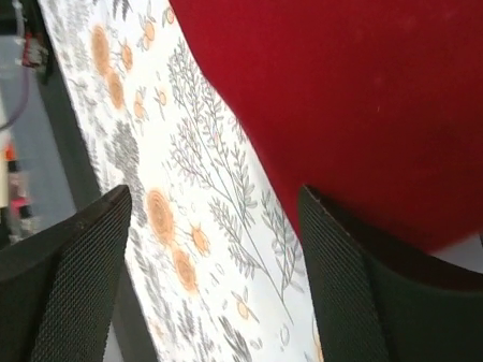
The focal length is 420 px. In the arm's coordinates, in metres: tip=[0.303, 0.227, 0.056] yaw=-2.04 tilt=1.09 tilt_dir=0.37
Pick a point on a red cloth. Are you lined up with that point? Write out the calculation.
Red cloth: pixel (370, 19)
Where the gripper would land if lowered vertically: (283, 176)
Gap right in the picture: about 0.038 m
Gap up in the picture: about 0.060 m
Picture right, in the arm's axes = (cos(yaw), sin(yaw)) = (cos(-2.04), sin(-2.04)) = (-0.452, -0.892)
Picture up, in the arm's axes = (-sin(yaw), cos(yaw)) = (0.892, -0.452)
Move = gap right * picture right + gap up * picture up = 0.038 * (-0.452, -0.892) + 0.060 * (0.892, -0.452) = (0.036, -0.061) m
Goal = tip + move = (0.303, 0.227) + (0.036, -0.061) = (0.339, 0.166) m
Length of the move = sqrt(0.036^2 + (-0.061)^2) = 0.071 m
Lined up (within 0.02 m)? 0.071 >= 0.02, so no
